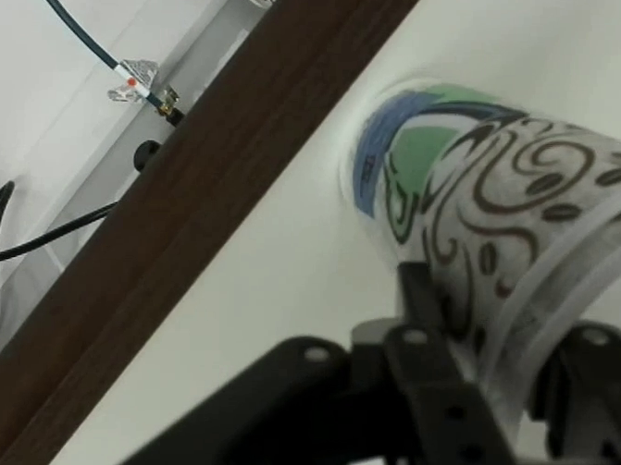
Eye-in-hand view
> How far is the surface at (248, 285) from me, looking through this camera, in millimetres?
244
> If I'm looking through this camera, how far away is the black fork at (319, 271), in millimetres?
No black fork in this image.
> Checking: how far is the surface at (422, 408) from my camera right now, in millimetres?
97
